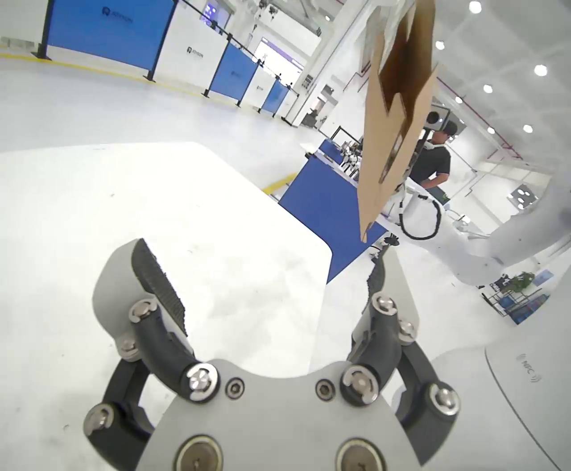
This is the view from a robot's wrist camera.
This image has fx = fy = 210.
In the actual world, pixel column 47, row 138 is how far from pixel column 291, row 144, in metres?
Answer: ~4.88 meters.
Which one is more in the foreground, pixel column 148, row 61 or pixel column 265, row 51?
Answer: Pixel column 148, row 61.
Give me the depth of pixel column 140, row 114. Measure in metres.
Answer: ~2.13 meters.
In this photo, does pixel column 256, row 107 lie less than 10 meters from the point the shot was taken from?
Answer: Yep.
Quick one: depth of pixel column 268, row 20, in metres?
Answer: ~5.59 meters.
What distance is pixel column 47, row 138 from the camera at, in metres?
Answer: ~1.25 meters.
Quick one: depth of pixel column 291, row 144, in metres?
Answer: ~5.40 meters.
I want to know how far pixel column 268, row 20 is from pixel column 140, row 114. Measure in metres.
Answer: ~6.06 meters.
